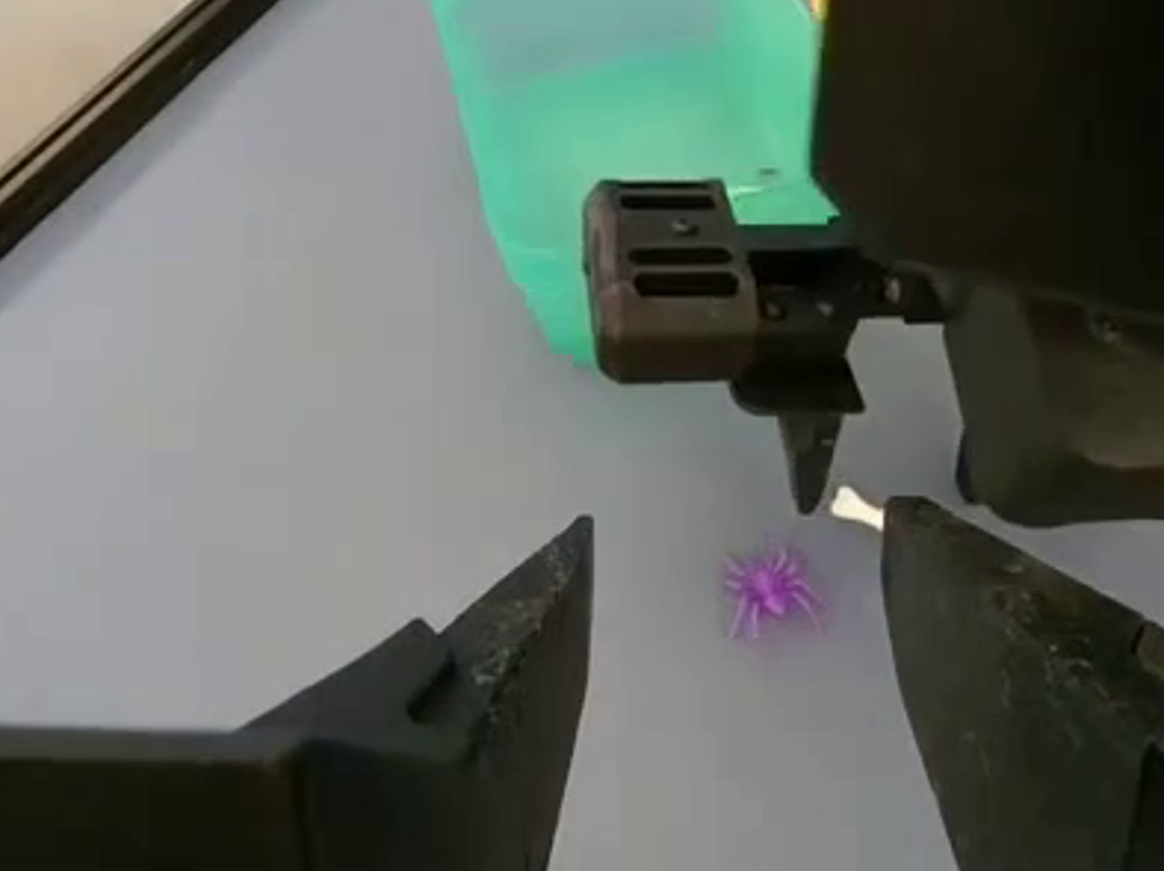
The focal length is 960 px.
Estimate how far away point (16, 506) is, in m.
0.327
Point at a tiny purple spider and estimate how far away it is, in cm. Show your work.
Location: (769, 577)
Edge pixels: (733, 599), (812, 585)
Apparent span = sqrt((812 - 733)**2 + (599 - 585)**2) = 80 px
True span ~ 2.3 cm
Distance from the camera = focal length * true span / apparent span = 960 * 2.3 / 80 = 27.6 cm
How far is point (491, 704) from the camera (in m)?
0.060
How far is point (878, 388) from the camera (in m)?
0.318
